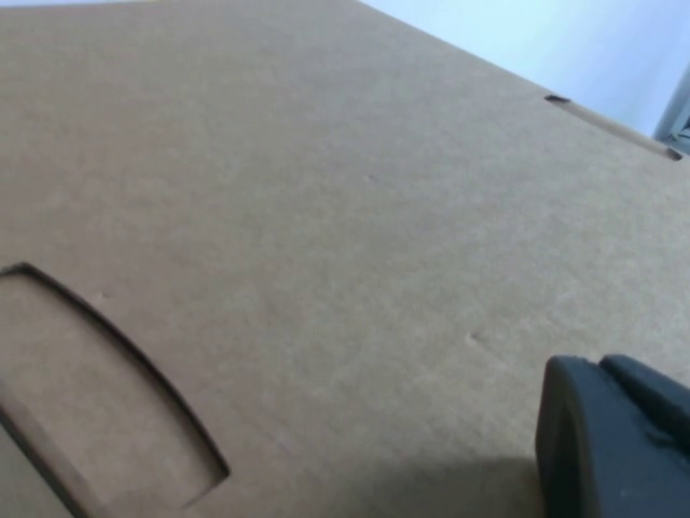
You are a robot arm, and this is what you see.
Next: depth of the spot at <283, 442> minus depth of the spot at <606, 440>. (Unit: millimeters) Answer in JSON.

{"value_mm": 36}

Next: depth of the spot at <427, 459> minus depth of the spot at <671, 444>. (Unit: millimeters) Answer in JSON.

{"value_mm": 37}

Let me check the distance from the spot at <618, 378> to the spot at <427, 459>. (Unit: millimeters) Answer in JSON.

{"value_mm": 37}

